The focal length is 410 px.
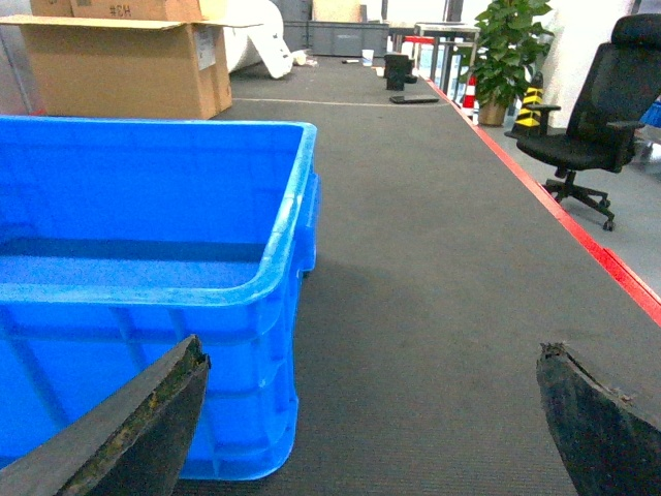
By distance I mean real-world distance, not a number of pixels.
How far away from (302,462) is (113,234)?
402mm

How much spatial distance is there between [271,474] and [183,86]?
3.525 feet

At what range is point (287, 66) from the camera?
191.7 centimetres

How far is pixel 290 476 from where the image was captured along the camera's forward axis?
291mm

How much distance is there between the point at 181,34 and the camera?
3.372ft

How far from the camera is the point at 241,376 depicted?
235 millimetres

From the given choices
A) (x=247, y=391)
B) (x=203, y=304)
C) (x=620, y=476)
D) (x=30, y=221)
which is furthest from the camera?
(x=30, y=221)

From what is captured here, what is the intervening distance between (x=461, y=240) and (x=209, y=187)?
1.178 feet

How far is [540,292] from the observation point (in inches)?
19.33

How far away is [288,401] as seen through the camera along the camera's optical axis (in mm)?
294

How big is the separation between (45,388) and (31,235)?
1.312 ft

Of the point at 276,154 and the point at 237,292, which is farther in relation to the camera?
the point at 276,154

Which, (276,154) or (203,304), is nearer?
(203,304)

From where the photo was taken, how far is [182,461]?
9.1 cm

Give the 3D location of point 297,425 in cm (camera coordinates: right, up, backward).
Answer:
(-3.1, -13.3, -32.4)

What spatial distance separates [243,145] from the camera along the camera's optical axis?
0.472 m

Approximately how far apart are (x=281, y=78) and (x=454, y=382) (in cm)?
186.1

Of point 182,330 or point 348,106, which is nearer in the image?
point 182,330

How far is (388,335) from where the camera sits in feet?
1.368

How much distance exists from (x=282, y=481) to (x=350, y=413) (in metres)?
0.074

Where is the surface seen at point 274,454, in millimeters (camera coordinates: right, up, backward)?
(-44, -137, -284)

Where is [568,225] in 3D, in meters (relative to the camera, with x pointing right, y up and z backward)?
(0.367, 0.048, -0.656)

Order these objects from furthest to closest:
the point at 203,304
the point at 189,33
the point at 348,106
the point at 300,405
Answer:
the point at 348,106, the point at 189,33, the point at 300,405, the point at 203,304
